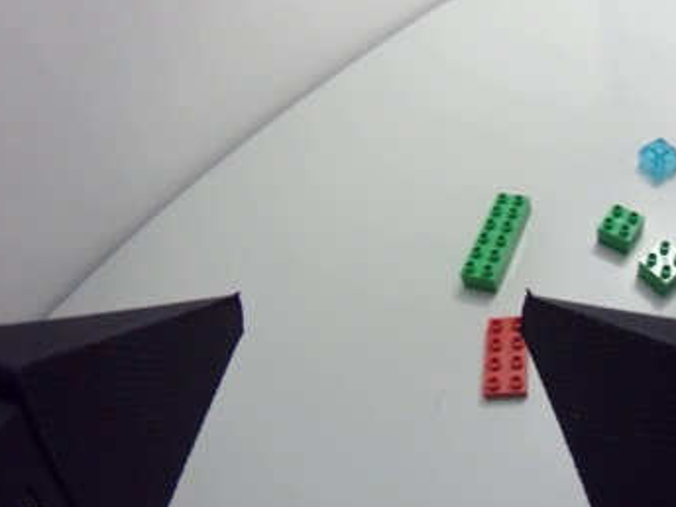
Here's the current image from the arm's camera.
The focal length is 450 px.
(1) Which is nearer to the camera, would you say: the spot at <61, 423> or the spot at <44, 18>?
Solution: The spot at <61, 423>.
(2) Depth of the spot at <248, 195> from the viewer?
Solution: 0.606 m.
(3) Is the spot at <382, 83> more than 0.3 m from where the picture was taken?
Solution: Yes.
